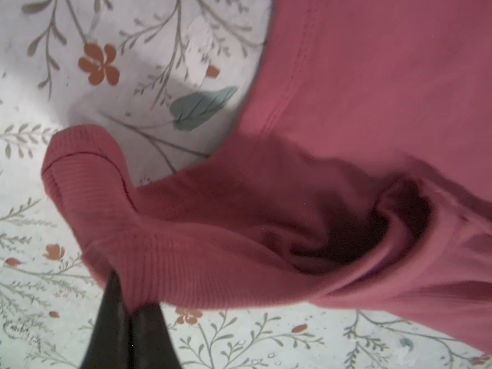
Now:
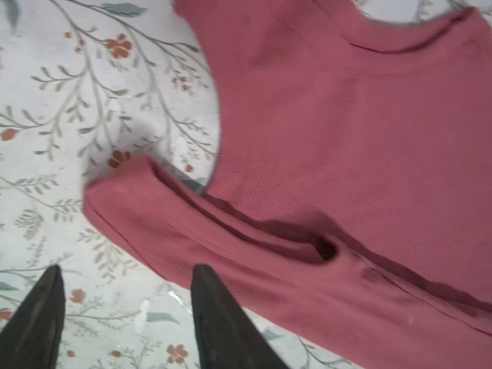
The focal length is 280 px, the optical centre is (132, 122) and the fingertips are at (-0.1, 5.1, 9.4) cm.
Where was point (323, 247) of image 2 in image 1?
[410, 210]
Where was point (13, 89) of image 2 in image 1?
out of view
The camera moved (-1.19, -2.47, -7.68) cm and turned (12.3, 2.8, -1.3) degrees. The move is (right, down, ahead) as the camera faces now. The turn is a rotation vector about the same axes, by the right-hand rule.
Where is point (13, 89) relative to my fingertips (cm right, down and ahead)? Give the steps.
Match in image 1: out of view, so can't triangulate
Depth by eye ≈ 18.5 cm
Right of the camera ≈ -7.8 cm
Down from the camera ≈ -2.0 cm
Offset = (right, down, depth) − fingertips = (-7.8, -2.0, 18.5) − (-0.1, 5.1, 9.4) = (-7.7, -7.1, 9.1) cm
Is that point where the fingertips would close? no
